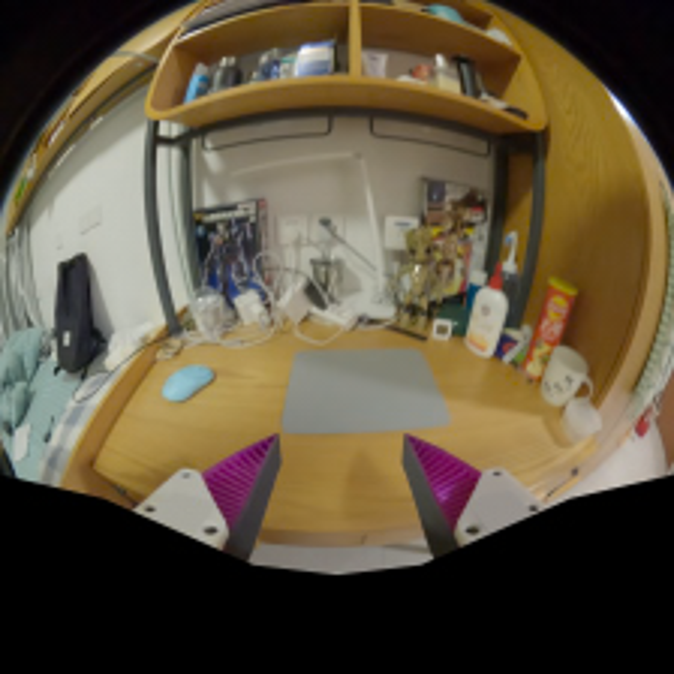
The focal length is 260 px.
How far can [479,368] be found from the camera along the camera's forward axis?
48.5 centimetres

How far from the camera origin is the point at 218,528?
2.47 inches

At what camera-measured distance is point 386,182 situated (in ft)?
1.97

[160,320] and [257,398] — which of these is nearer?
[257,398]

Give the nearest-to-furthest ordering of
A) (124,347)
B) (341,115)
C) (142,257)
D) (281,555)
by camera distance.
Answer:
(341,115), (124,347), (142,257), (281,555)

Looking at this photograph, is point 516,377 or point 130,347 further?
point 130,347

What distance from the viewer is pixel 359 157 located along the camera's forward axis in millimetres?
499

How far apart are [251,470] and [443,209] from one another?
0.67 m

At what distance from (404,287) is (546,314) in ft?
1.27

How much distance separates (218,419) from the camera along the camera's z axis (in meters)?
0.38

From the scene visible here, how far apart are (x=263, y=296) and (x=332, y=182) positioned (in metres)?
0.36

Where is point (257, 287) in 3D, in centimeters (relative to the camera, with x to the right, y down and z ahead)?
(-21.6, -13.1, 67.7)

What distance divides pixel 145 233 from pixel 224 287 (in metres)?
0.38

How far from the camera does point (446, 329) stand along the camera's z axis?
0.57m

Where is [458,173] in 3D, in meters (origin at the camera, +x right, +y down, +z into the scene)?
(0.337, -0.454, 0.569)

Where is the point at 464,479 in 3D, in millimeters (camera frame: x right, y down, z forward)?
(57, 64, 94)

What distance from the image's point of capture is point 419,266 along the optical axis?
23.93 inches

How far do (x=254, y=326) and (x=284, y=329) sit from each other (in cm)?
8.1

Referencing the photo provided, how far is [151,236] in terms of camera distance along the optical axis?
0.45 metres

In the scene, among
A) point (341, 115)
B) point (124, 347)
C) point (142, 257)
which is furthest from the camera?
point (142, 257)

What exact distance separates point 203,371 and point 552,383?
0.67 metres

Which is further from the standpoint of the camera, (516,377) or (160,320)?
(160,320)

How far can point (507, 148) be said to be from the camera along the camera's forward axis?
0.45 metres
